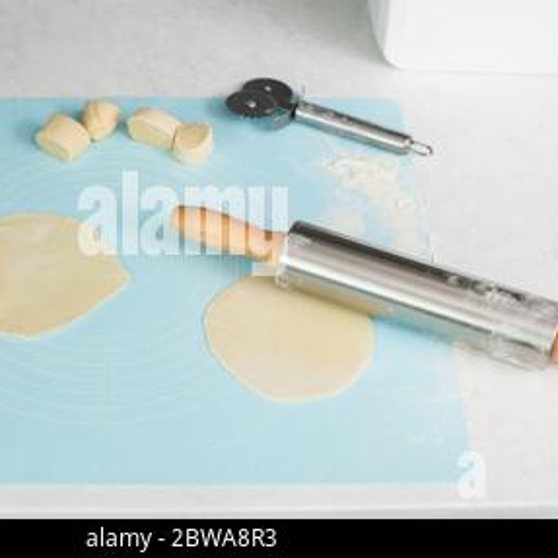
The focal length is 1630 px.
1. How far does the pizza cutter handle at (358,129) lie from the point of view of this shot? A rough figure will do.
The camera is 5 ft from the pizza cutter handle at (358,129).
2. Depth of the stainless steel rolling pin barrel from the viewer? A rough figure will do.
It's 4 ft away.
3. Could you check which is nearer to the camera, pixel (453,463) or pixel (455,35)?
Pixel (453,463) is closer.
4. Is pixel (479,424) nearer the camera than pixel (325,119), or is it the reverse?
Pixel (479,424), by the look of it.
5. Work out how far the small dough ball at (63,137) is from the camera's viewpoint. A rough figure will do.
That's 5 ft.
6. How far away from the viewer does the pizza cutter sit? A rough figure will do.
Estimated at 5 ft.
